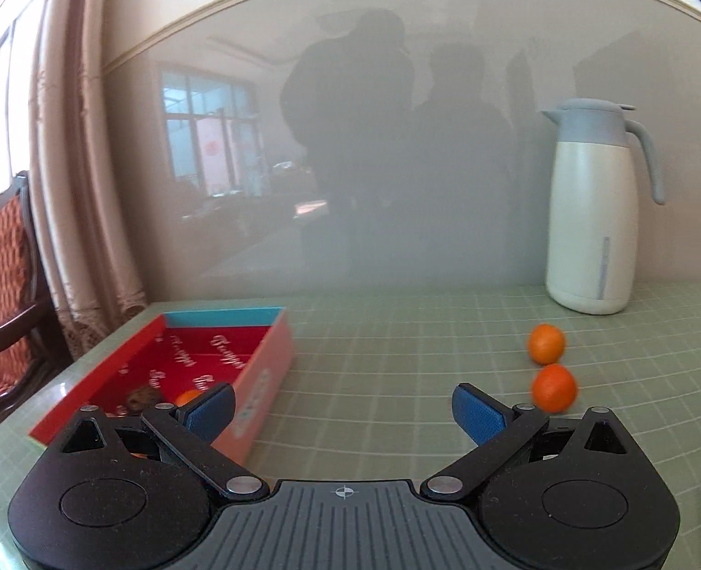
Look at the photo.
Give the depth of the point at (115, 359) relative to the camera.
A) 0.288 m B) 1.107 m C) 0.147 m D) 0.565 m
A

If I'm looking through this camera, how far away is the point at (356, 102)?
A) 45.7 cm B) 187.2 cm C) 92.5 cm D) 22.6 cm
A

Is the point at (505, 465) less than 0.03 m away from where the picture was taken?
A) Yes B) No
B

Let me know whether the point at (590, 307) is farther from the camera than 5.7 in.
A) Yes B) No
A

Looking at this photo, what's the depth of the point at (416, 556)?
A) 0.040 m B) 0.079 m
A

